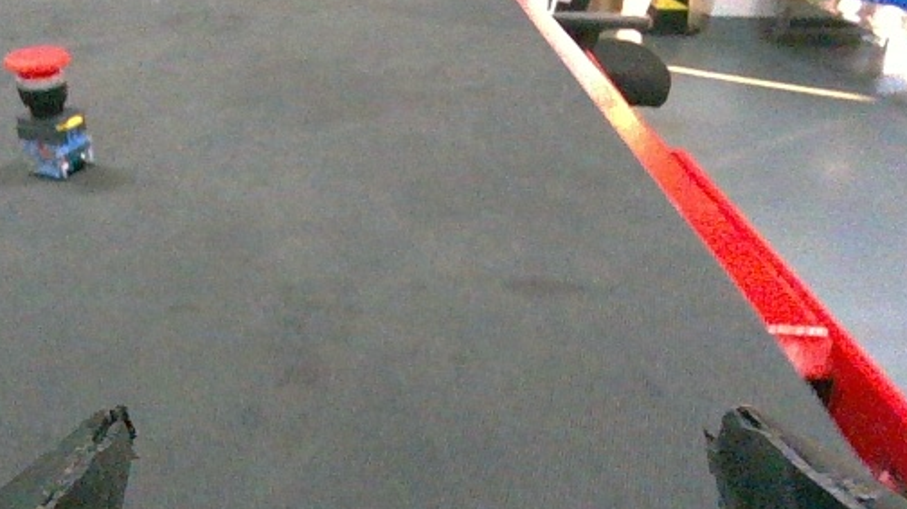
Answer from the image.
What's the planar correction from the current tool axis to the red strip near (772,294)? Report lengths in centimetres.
21.3 to the right, then 13.6 down
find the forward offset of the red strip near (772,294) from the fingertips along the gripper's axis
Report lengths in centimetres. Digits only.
25.4
